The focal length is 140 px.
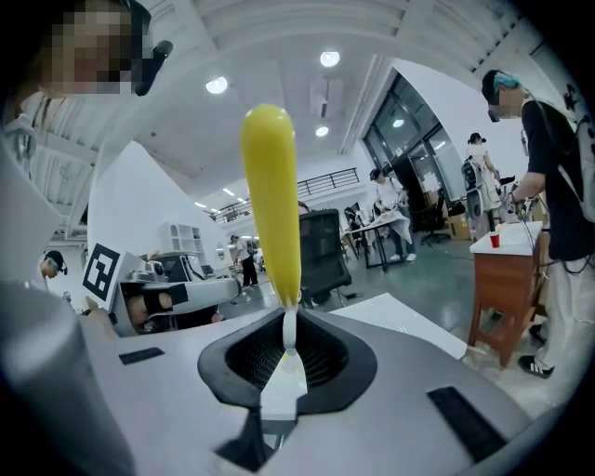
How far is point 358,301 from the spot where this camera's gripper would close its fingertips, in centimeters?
164.2

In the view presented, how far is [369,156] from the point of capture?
5.319m

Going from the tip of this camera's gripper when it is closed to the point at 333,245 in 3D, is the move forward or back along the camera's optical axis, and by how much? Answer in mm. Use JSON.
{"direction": "forward", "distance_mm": 956}

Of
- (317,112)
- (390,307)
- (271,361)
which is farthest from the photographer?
(317,112)

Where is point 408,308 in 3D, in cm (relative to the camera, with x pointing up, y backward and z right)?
(-25.1, -39.5, 41.2)

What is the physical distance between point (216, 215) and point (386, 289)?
6.721 meters

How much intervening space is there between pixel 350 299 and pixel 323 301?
1.111ft

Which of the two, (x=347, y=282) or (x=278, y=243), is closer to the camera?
(x=278, y=243)

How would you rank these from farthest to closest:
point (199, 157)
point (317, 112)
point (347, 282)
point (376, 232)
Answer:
1. point (199, 157)
2. point (317, 112)
3. point (376, 232)
4. point (347, 282)

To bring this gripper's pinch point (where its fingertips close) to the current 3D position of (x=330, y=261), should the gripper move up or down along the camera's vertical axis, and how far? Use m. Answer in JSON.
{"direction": "down", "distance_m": 0.126}

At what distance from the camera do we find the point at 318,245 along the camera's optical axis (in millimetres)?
1023

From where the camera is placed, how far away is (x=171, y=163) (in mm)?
3998

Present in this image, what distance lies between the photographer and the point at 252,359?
67 millimetres

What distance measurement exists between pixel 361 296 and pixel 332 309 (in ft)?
1.316

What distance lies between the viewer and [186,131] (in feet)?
10.419

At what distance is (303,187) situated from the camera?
20.361 ft

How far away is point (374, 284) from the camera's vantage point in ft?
5.685

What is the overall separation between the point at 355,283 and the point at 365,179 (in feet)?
19.044

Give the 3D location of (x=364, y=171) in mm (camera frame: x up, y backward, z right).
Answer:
(3155, -5814, 3291)

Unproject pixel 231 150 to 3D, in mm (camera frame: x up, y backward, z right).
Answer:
(3541, -4785, -2531)

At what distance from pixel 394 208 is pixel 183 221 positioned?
430.0 centimetres

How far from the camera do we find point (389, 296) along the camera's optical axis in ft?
1.701

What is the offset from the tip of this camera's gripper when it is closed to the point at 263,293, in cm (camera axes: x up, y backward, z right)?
(-112.0, -276.8, -65.9)

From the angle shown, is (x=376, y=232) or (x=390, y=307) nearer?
(x=390, y=307)

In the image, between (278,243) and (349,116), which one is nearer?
(278,243)

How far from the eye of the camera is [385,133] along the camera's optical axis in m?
3.903

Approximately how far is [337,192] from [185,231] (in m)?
5.975
